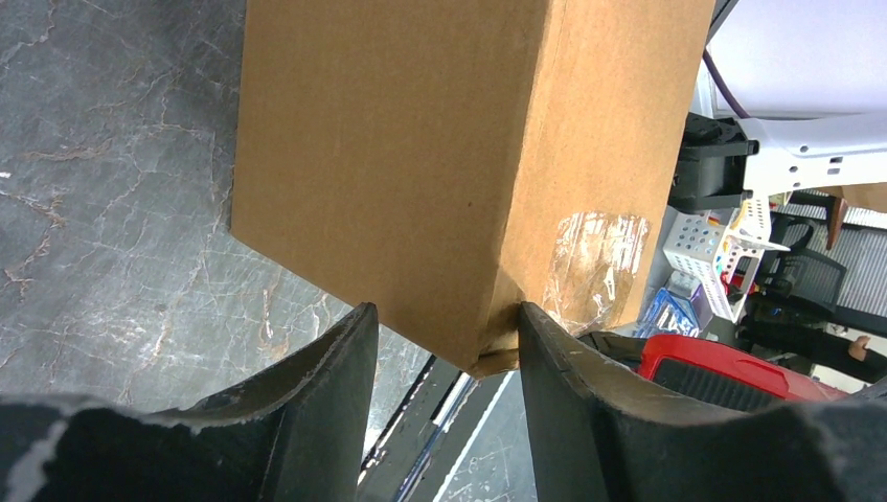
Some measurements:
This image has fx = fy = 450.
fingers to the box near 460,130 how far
0.057 metres

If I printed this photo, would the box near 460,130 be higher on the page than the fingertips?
yes

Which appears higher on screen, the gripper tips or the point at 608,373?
the gripper tips

